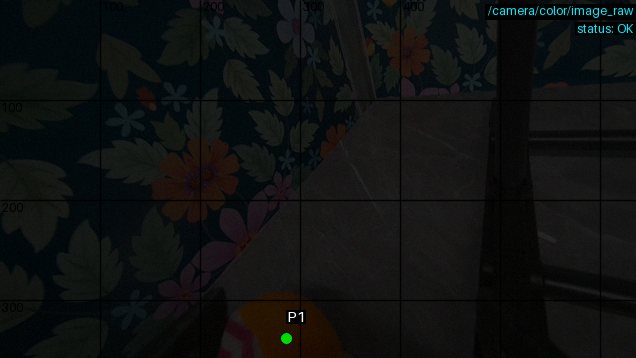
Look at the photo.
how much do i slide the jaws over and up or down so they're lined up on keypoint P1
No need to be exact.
left: 4 cm and down: 6 cm

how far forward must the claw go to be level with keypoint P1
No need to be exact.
2 cm

